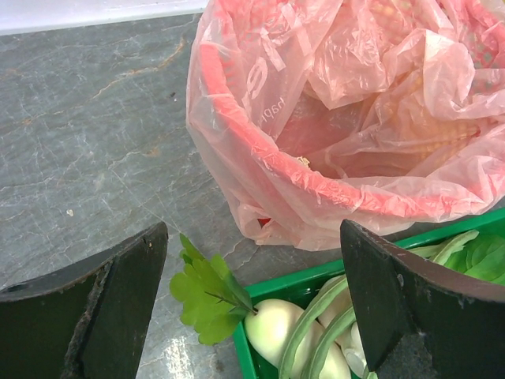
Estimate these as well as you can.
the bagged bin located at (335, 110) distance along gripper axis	0.206 m
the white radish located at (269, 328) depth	0.274 m
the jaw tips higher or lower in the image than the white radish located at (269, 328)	higher
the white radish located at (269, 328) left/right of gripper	right
